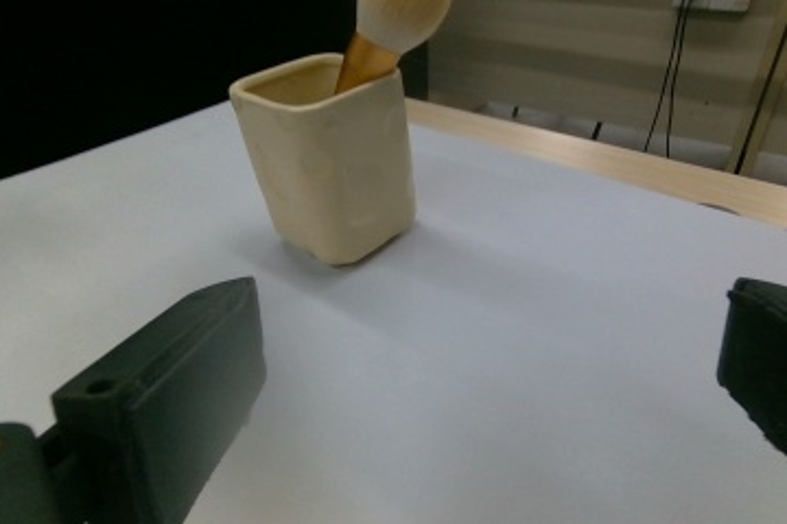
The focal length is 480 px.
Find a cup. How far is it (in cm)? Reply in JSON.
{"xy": [326, 140], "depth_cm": 25.0}
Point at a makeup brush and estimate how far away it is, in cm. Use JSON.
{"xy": [398, 22], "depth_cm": 24.1}
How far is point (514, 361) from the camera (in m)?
0.239
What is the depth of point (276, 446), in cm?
21.0
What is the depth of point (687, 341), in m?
0.242
